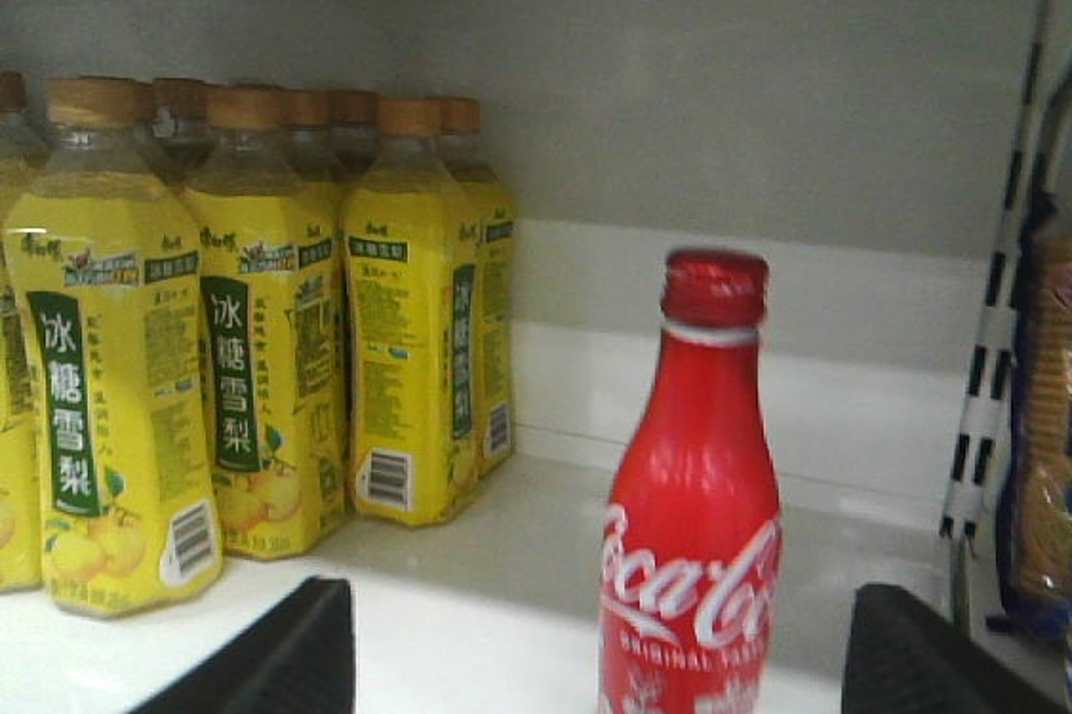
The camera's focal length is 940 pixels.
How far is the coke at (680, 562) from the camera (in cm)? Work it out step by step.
Actual size ≈ 4.9 cm
Endpoints: (603, 556), (777, 571)
Size in the image = √((777 - 603)² + (571 - 556)²) = 175 px
Depth = focal length × actual size / size in the image = 940 × 4.9 / 175 = 26.3 cm
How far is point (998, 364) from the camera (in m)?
0.497
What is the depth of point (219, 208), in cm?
40.4
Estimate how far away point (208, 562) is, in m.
0.422
